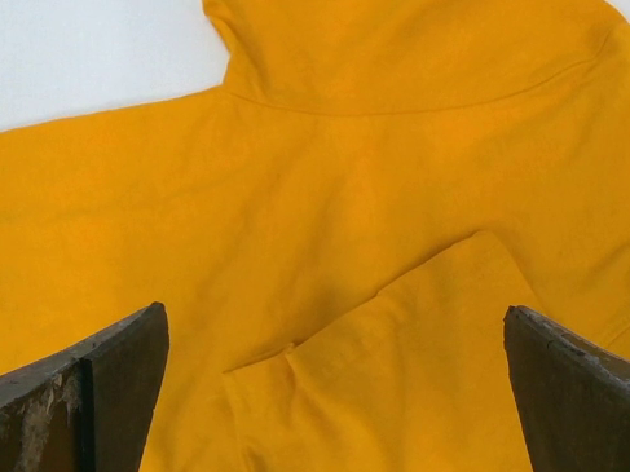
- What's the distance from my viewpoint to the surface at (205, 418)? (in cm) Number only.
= 27.1
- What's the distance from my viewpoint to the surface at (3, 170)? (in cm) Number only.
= 31.5
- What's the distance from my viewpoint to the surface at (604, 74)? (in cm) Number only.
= 26.2
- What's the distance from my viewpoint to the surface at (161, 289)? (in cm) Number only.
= 28.6
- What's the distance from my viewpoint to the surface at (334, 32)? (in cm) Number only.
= 29.3
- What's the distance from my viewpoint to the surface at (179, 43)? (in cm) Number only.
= 31.0
